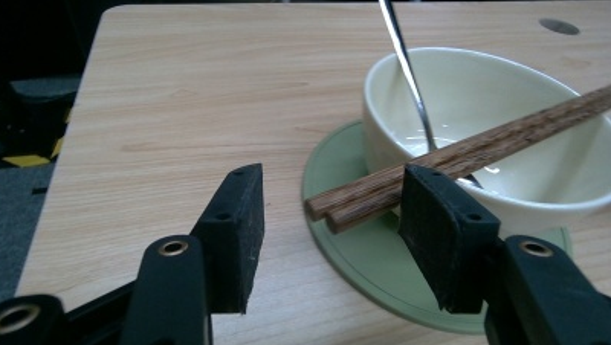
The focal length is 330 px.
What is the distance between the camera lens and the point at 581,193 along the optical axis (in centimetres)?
15.3

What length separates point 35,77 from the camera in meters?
1.220

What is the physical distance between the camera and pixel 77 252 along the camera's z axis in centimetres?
16.3

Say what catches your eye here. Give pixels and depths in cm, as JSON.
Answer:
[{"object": "cream bowl", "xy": [514, 190], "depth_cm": 19.6}, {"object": "metal spoon", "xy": [405, 67], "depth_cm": 18.6}]

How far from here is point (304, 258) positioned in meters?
0.174

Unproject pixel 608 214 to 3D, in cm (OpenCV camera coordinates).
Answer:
(19.6, 2.7, 21.6)

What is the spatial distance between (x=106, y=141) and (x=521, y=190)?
10.23 inches

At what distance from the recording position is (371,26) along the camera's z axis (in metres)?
0.380

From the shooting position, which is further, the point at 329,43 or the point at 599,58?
the point at 599,58

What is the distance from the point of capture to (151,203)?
0.187m

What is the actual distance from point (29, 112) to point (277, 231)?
132.8 centimetres

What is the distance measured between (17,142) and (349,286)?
129.4 centimetres

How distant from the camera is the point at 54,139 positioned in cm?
106.6

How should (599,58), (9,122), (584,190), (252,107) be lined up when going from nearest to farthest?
(584,190)
(252,107)
(599,58)
(9,122)

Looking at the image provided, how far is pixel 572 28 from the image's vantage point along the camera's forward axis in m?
0.440

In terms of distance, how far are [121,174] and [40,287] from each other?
72mm

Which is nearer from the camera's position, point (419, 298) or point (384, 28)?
point (419, 298)

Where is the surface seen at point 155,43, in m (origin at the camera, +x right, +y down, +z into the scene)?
(-0.141, -0.121, 0.307)
